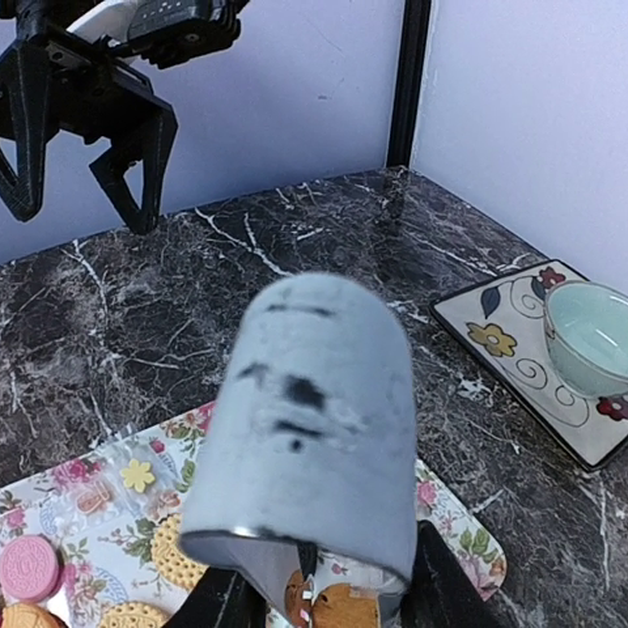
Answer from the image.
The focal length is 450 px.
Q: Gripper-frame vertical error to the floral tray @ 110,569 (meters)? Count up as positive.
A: -0.144
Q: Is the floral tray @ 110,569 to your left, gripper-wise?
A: Yes.
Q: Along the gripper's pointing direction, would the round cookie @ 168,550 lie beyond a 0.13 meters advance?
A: No.
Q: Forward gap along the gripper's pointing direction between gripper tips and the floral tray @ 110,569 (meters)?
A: 0.067
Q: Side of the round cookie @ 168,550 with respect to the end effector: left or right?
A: left
